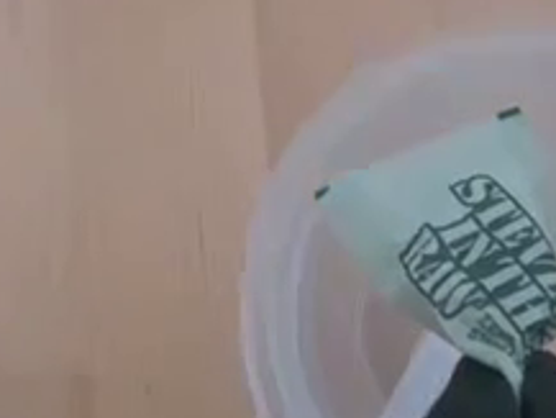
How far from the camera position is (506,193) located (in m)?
0.11

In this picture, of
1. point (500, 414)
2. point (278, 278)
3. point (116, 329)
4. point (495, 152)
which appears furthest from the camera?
point (116, 329)

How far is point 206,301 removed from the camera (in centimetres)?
20.2

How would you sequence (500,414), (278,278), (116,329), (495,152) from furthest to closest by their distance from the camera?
1. (116,329)
2. (278,278)
3. (495,152)
4. (500,414)

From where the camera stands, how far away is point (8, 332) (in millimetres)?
206

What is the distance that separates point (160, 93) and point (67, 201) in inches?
1.35

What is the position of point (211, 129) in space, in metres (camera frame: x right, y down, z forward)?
(-0.015, -0.019, 0.210)

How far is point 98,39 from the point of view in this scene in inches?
8.55

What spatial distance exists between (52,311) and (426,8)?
11.7 cm

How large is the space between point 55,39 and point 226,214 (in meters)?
0.06

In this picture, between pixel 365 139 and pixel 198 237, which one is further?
pixel 198 237

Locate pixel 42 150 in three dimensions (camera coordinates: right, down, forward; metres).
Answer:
(-0.056, -0.014, 0.213)

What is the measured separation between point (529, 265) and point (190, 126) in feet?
0.40

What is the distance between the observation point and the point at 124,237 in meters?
0.21

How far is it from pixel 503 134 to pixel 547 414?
0.161 ft

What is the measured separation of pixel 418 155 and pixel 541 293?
26mm

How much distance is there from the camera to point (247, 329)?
0.477ft

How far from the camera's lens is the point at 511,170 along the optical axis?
0.11 meters

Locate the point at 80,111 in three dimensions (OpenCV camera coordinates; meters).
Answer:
(-0.047, -0.023, 0.214)

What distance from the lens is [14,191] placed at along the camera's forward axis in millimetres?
212

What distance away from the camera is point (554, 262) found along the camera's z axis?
105 millimetres

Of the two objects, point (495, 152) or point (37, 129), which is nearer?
point (495, 152)

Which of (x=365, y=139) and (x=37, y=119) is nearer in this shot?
(x=365, y=139)
